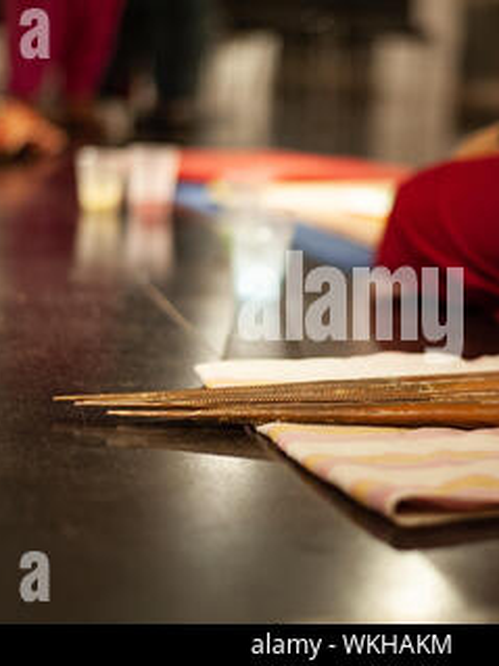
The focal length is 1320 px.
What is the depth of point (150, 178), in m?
2.69
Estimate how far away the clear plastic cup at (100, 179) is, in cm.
266.6
